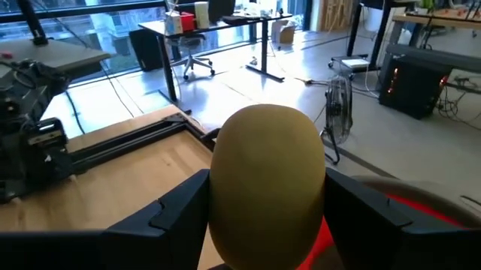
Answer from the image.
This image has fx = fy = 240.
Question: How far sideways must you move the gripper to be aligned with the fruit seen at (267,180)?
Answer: Close to 3mm left.

